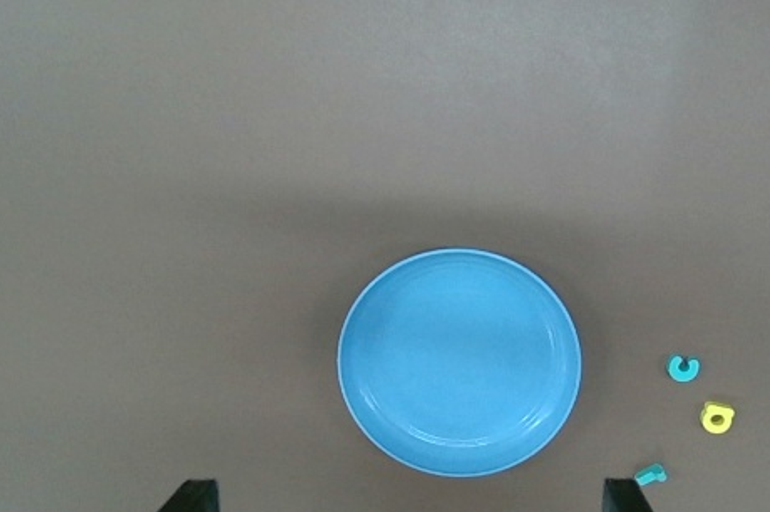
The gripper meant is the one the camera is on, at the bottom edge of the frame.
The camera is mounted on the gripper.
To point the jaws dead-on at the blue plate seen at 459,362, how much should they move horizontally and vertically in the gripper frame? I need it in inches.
right 0.6 inches; down 2.7 inches

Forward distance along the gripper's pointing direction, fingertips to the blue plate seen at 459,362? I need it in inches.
15.0 inches

